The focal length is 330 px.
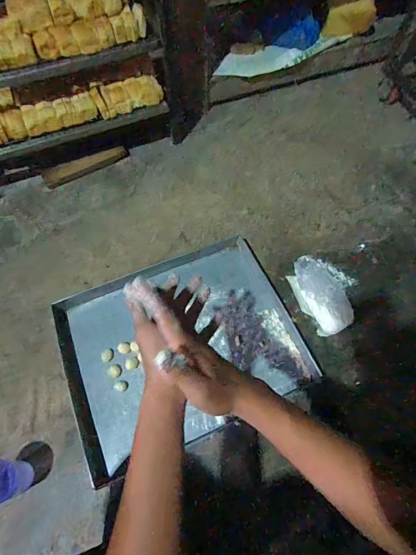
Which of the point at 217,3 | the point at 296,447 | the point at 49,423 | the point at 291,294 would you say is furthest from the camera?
the point at 217,3

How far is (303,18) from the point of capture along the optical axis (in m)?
1.09

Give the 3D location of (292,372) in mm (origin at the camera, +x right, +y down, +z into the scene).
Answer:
(197, 221, 776)

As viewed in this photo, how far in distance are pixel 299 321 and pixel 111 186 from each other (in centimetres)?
69.4

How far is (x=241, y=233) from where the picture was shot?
953mm

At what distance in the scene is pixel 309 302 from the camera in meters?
0.79

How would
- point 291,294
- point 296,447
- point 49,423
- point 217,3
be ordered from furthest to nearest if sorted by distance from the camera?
1. point 217,3
2. point 291,294
3. point 49,423
4. point 296,447

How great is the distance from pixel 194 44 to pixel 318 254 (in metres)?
0.76

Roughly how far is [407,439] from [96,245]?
0.86 meters

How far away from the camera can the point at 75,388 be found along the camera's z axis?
750 millimetres

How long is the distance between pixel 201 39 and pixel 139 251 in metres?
0.70

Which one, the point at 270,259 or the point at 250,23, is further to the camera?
the point at 250,23

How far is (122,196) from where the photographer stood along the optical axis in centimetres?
101.1

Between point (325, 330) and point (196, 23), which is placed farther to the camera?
point (196, 23)

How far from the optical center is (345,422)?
0.72 metres

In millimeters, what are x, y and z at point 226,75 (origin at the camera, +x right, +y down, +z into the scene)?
(67, -722, 1170)

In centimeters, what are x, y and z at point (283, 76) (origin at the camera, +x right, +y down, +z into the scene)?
(27.6, -73.1, 119.6)

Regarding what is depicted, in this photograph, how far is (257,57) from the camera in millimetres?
1152

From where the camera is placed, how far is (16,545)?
24.67 inches

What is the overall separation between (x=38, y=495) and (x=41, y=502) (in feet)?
0.05

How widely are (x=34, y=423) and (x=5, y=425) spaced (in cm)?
6.0

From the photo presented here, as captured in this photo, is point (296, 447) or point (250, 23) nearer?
point (296, 447)

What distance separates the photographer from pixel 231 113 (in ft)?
3.75
